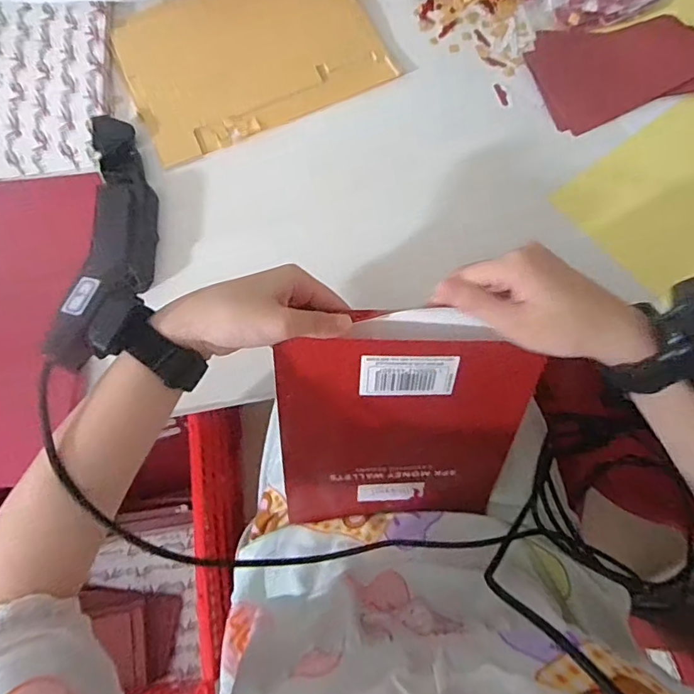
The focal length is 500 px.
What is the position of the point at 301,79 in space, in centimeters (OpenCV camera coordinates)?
(-4.7, -27.7, 50.9)

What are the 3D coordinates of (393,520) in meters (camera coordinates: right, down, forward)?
(0.044, 0.166, 0.480)

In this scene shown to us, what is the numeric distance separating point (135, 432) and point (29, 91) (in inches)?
16.19

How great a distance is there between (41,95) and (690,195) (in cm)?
63.6

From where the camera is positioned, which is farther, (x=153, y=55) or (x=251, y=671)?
(x=153, y=55)

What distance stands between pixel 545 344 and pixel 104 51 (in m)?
0.534

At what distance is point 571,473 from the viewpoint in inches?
26.37

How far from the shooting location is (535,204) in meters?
0.464

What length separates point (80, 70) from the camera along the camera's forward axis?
0.510 metres

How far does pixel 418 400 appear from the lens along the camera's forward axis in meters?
0.395

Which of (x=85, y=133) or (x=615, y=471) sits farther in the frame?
(x=615, y=471)

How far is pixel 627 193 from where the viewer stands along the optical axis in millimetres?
446

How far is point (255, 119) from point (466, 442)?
0.373m

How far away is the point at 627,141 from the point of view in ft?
1.526

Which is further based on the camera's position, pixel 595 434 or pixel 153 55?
pixel 595 434

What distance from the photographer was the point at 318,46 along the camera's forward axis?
51.7 centimetres

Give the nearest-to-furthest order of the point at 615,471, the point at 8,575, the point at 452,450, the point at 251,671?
1. the point at 8,575
2. the point at 251,671
3. the point at 452,450
4. the point at 615,471

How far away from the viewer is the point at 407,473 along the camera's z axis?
45.2 cm

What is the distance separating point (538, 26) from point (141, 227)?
1.497ft

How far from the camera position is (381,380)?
366mm

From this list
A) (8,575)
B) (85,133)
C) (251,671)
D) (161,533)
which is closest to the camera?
(8,575)

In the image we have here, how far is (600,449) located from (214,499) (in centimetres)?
54.8

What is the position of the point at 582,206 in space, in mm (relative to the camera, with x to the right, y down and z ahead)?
(217, -130, 454)
